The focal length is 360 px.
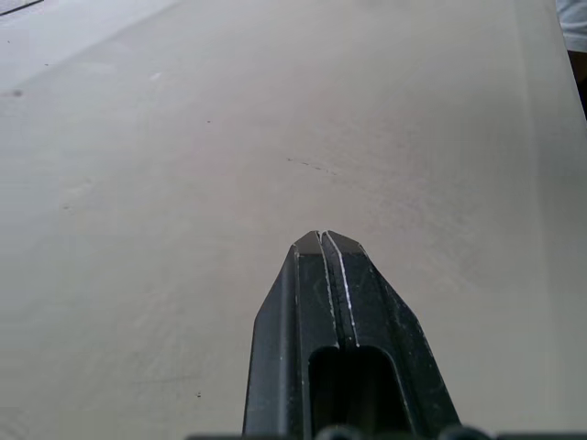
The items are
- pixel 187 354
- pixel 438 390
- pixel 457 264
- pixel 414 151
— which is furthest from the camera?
pixel 414 151

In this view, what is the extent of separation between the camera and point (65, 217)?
0.454 ft

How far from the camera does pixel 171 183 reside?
15.4cm

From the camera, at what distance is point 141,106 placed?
0.614 feet

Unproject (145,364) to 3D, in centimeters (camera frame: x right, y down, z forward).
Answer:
(-4.4, 4.3, 10.7)

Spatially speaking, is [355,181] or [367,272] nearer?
[367,272]

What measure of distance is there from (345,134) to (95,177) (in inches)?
4.61

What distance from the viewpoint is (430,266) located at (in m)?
0.137

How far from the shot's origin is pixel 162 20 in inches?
9.73

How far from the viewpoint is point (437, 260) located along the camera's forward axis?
0.139 metres

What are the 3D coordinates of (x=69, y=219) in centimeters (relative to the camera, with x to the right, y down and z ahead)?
(-8.7, 0.0, 13.8)

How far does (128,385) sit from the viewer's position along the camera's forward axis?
103 millimetres

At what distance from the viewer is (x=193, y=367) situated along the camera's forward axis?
10.7 cm

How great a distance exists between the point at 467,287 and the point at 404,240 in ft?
0.093

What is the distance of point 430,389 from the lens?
57 mm

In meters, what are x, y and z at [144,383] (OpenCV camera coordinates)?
(-0.043, 0.048, 0.104)

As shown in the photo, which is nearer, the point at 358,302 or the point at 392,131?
the point at 358,302

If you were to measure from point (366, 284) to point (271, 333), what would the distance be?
20 millimetres

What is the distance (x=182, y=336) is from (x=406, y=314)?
74mm

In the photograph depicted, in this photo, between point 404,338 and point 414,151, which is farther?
point 414,151

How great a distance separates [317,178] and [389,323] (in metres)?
0.105

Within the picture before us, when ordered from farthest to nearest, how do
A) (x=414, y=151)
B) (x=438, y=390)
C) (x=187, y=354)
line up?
(x=414, y=151) → (x=187, y=354) → (x=438, y=390)
